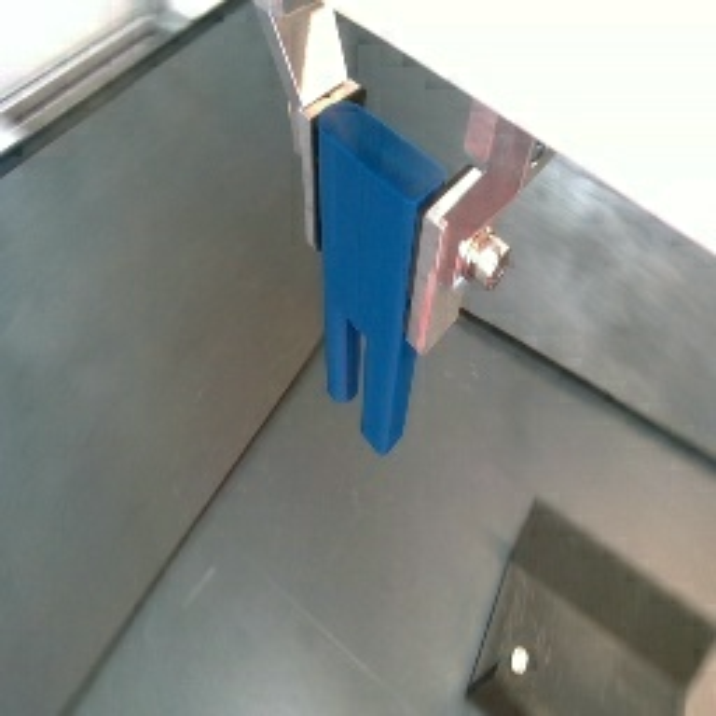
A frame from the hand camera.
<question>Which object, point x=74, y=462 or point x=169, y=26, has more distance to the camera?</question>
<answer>For point x=74, y=462 versus point x=169, y=26, the deeper object is point x=169, y=26.</answer>
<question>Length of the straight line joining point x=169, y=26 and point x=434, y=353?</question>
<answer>Taking depth into account, point x=169, y=26 and point x=434, y=353 are 26.4 inches apart.</answer>
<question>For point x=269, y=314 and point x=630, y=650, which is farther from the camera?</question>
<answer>Of point x=269, y=314 and point x=630, y=650, the one farther from the camera is point x=269, y=314.</answer>
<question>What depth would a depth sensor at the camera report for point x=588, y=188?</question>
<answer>Looking through the camera, point x=588, y=188 is about 14.8 inches away.</answer>
